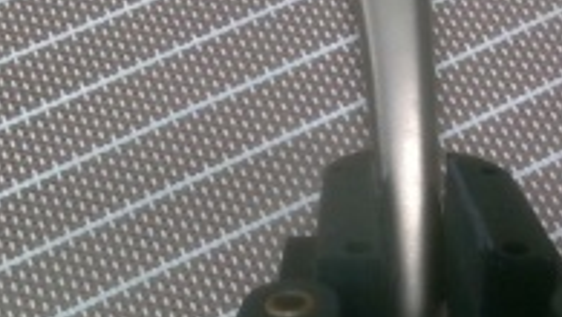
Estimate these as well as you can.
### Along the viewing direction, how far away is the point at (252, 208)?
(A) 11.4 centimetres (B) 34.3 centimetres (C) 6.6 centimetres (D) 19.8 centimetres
(A) 11.4 centimetres

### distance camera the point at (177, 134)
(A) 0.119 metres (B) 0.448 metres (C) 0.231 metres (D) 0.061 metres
(A) 0.119 metres

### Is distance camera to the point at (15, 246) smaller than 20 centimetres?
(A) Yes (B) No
(A) Yes

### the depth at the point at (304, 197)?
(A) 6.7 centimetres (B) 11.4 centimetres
(B) 11.4 centimetres

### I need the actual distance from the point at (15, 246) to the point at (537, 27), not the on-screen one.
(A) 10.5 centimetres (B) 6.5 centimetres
(A) 10.5 centimetres

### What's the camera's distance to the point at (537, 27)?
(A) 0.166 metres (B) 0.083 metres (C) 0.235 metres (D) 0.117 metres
(D) 0.117 metres

